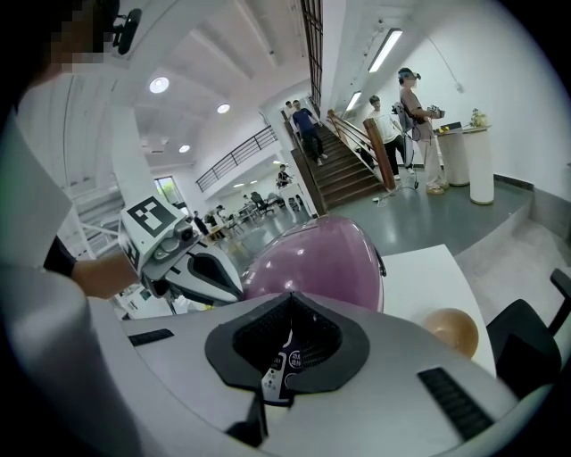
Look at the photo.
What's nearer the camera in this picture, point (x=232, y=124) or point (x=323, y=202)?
point (x=323, y=202)
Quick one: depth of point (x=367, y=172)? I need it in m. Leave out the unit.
2.48
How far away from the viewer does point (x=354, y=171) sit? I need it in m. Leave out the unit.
2.64
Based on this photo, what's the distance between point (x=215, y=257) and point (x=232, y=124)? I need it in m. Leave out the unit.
7.80
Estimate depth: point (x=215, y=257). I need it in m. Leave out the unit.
0.19
